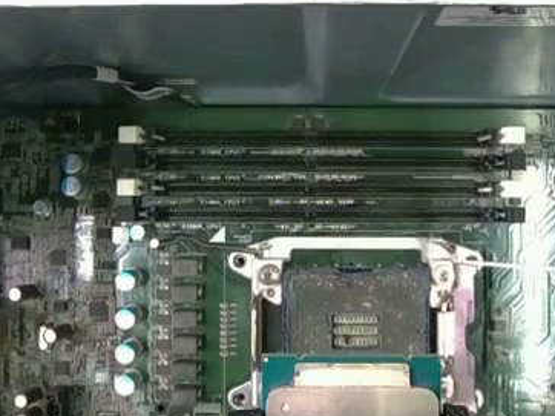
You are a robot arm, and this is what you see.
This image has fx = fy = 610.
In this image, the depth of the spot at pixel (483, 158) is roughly 0.24 m.
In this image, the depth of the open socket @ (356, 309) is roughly 0.24 m.
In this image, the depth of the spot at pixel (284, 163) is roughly 0.25 m.
